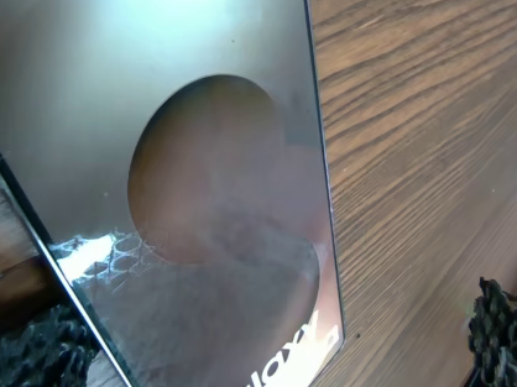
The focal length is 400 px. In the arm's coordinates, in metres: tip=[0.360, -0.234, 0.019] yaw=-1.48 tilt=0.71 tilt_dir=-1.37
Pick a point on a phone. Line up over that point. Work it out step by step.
Phone: at (115, 53)
Going straight down, the gripper lands at: (229, 262)
Gap right in the image: about -0.023 m
Gap up in the image: about 0.057 m
Image right, in the arm's axes = (cos(yaw), sin(yaw)) = (cos(-1.48), sin(-1.48)) = (0.091, -0.996)
Image up, in the arm's axes = (-sin(yaw), cos(yaw)) = (0.996, 0.091)
Move = gap right * image right + gap up * image up = -0.023 * (0.091, -0.996) + 0.057 * (0.996, 0.091) = (0.055, 0.028) m
Target = tip + move = (0.360, -0.234) + (0.055, 0.028) = (0.415, -0.206) m
Distance to move = sqrt(0.055^2 + 0.028^2) = 0.062 m
Lined up before moving (within 0.02 m)? 0.062 >= 0.02, so no
